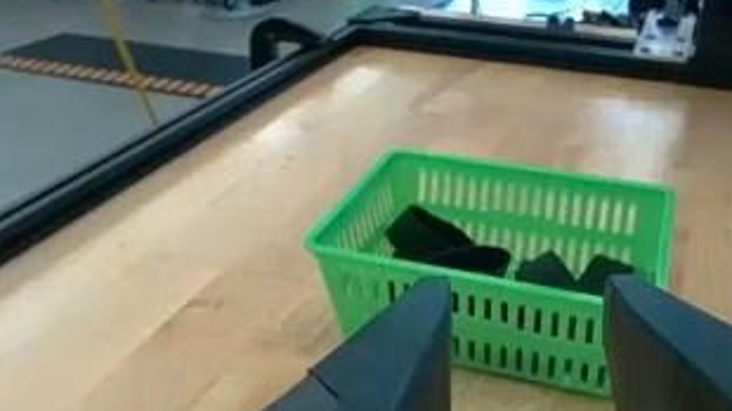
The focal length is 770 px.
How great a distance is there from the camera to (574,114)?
0.601m

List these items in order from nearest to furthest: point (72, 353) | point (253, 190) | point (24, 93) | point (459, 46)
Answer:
point (72, 353) → point (253, 190) → point (459, 46) → point (24, 93)

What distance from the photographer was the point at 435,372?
8.5 cm

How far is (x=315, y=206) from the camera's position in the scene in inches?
18.73

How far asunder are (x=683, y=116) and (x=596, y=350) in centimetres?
35.4

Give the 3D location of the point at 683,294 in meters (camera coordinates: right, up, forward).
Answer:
(0.165, -0.046, 0.380)

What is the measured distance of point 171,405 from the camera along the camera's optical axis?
0.329 metres

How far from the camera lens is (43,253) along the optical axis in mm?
438

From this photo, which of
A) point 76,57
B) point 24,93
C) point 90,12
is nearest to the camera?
point 24,93

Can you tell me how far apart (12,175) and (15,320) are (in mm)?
2295

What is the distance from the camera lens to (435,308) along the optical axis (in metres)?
0.092

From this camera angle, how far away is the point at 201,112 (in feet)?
1.915

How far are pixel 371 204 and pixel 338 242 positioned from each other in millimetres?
39

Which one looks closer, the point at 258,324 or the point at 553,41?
the point at 258,324

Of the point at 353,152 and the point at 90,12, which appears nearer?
the point at 353,152

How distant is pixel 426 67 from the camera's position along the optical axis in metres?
0.711

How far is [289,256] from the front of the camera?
426mm

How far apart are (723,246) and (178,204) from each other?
0.326 meters

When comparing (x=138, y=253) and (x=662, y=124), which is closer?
(x=138, y=253)

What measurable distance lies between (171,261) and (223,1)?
3.739 m

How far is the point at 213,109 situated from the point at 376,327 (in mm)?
526

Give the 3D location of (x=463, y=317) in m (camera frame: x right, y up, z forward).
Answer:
(0.042, -0.047, 0.322)

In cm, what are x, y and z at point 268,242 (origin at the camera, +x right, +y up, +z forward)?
(-5.3, -2.0, 44.0)
